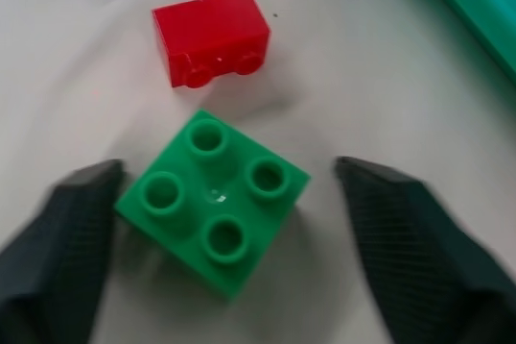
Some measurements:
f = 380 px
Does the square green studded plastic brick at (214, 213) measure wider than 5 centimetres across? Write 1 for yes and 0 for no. 0
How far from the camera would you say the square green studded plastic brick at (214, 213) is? 8.4 centimetres
